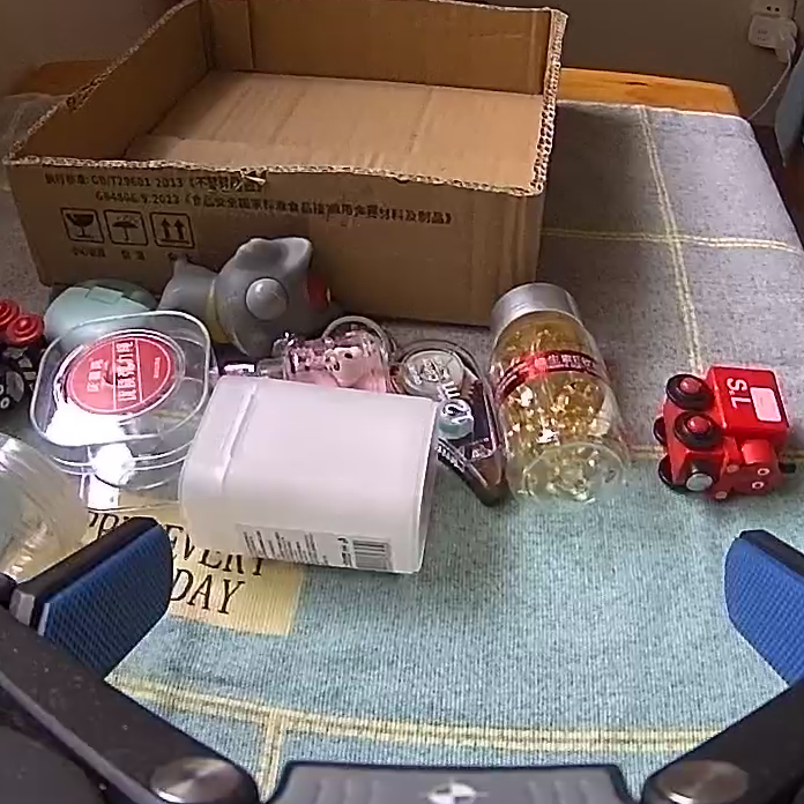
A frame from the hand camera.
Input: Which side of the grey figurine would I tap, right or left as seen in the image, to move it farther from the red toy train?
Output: Right
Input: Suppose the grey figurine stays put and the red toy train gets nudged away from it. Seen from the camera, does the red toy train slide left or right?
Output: Right
